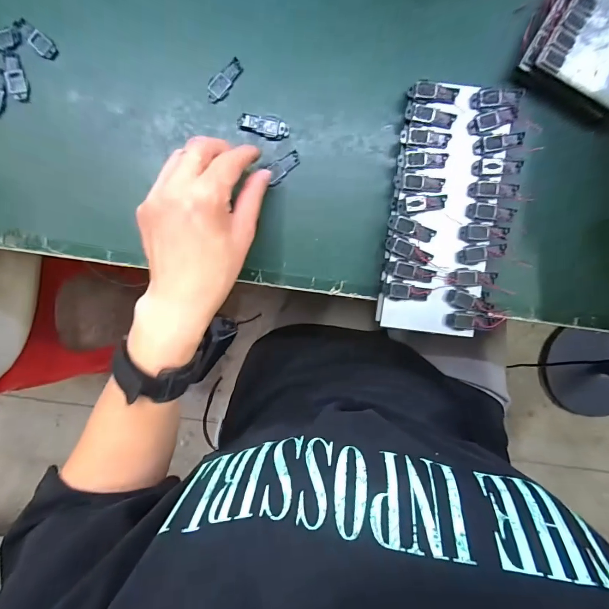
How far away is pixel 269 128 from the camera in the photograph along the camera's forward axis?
307mm

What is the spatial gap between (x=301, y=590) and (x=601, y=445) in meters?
1.464

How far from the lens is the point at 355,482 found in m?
0.220

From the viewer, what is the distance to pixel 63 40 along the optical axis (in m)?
0.308

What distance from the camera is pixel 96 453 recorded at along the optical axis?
29.0cm

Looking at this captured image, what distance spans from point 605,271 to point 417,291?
0.184m

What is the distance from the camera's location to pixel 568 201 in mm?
346

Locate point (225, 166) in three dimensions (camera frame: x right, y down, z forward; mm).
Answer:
(-54, -94, 245)

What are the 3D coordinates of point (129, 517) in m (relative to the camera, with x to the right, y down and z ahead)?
(-0.115, 0.140, 0.236)

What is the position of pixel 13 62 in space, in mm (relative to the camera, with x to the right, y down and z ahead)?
(-246, -205, 304)

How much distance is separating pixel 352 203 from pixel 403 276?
7.8cm

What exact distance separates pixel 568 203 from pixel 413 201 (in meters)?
0.174

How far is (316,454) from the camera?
9.22 inches

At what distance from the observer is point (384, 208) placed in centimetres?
31.2

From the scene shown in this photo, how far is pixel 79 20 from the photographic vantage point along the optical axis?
31.3 cm

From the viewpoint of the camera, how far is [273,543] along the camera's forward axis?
187 millimetres

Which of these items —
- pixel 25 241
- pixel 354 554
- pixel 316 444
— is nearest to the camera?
pixel 354 554

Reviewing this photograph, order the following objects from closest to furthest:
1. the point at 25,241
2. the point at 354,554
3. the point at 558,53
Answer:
1. the point at 354,554
2. the point at 558,53
3. the point at 25,241

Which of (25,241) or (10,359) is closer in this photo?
(25,241)

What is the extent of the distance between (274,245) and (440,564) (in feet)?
0.825

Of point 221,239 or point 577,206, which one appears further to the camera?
point 577,206

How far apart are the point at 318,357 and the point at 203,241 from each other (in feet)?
0.810

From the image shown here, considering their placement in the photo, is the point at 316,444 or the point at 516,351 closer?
the point at 316,444
